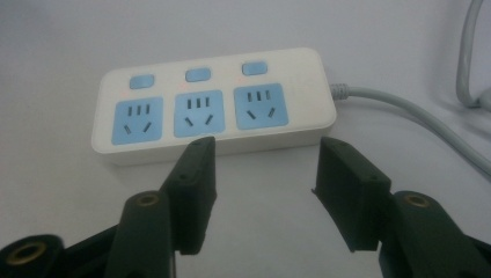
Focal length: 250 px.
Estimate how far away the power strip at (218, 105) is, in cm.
17.6
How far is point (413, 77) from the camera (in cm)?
21.4
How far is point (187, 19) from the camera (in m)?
0.252
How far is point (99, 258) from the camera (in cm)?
6.3
